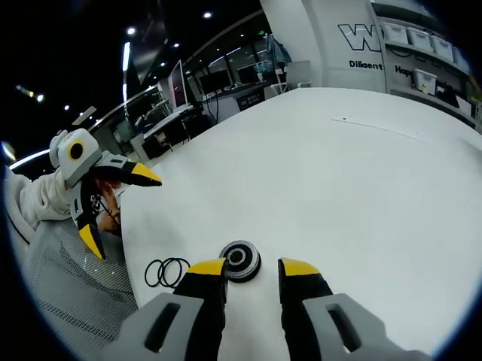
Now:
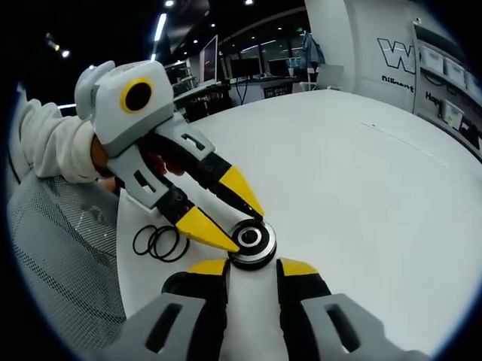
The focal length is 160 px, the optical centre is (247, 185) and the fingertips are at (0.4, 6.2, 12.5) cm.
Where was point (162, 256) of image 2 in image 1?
[171, 284]
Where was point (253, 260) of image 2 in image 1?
[242, 274]
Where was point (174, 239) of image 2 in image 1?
[178, 268]
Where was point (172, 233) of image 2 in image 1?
[175, 263]
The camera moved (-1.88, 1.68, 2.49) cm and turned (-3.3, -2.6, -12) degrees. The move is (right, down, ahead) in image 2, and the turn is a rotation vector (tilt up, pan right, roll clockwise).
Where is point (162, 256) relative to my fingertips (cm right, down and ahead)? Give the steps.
In image 1: (171, 284)
Lens distortion: too large to triangulate
Depth by eye ≈ 13.8 cm
Right of the camera ≈ -8.9 cm
Down from the camera ≈ 7.4 cm
From the fingertips = (right, down, depth) − fingertips = (-8.9, 7.4, 13.8) − (0.4, 6.2, 12.5) = (-9.3, 1.2, 1.3) cm
Would the fingertips close on that exact spot? no
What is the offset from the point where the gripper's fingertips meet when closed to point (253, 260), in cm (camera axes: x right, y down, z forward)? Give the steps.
In image 1: (242, 274)
Lens distortion: too large to triangulate
Depth by eye ≈ 11.1 cm
Right of the camera ≈ 0.4 cm
Down from the camera ≈ 5.7 cm
From the fingertips = (right, down, depth) − fingertips = (0.4, 5.7, 11.1) − (0.4, 6.2, 12.5) = (0.0, -0.5, -1.4) cm
Would the fingertips close on that exact spot? yes
